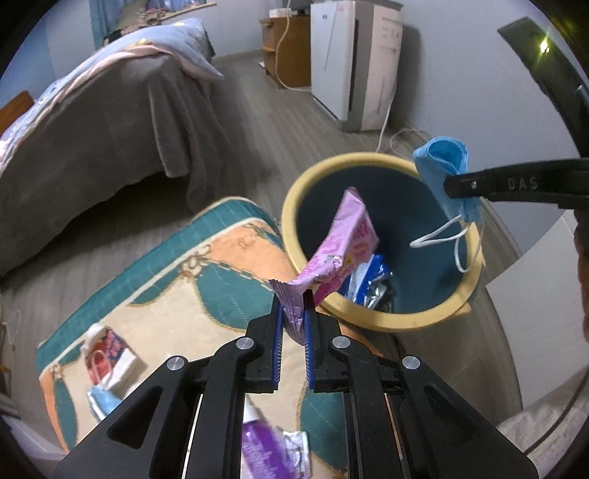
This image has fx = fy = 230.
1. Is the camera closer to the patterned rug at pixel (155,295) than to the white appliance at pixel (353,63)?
yep
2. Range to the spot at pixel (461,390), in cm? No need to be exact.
It's about 32 centimeters away.
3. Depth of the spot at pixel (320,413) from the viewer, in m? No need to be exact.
Close to 0.16 meters.
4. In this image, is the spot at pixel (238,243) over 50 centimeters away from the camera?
nope
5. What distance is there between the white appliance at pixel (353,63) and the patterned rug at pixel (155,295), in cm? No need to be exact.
About 86 centimeters, straight-line.
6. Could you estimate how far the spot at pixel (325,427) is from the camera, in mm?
Looks like 154 millimeters.
